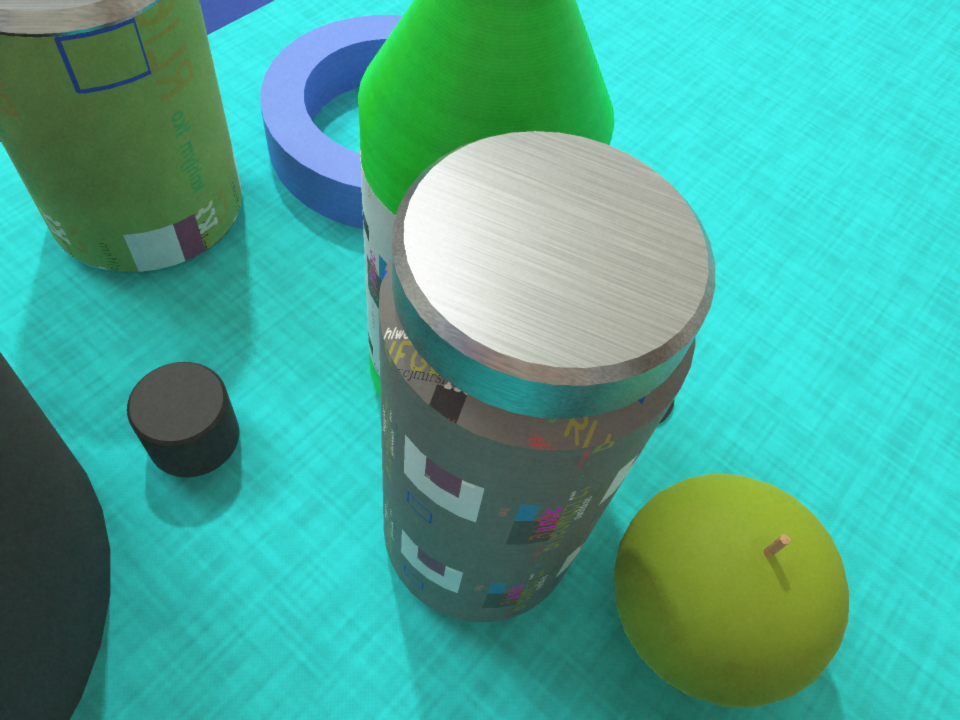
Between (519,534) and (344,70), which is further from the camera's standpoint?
(344,70)

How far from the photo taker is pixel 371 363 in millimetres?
275

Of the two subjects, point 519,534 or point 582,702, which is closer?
point 519,534

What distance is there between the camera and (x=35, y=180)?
25.9 cm

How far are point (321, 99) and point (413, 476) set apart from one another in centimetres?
24.1

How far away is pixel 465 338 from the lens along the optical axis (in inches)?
4.81

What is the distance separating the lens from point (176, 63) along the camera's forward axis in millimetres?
239

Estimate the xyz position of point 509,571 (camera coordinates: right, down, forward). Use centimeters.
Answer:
(0.7, 5.2, 19.3)

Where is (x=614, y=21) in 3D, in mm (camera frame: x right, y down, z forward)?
(72, -180, 415)

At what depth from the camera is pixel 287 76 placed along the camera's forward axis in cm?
33.1

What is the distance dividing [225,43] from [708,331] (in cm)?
26.4

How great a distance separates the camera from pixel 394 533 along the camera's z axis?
215 mm

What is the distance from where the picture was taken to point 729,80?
1.304ft

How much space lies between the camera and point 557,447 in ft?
0.44

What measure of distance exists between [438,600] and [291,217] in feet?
0.57

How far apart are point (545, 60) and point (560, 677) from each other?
17.4cm

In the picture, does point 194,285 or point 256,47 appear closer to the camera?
point 194,285
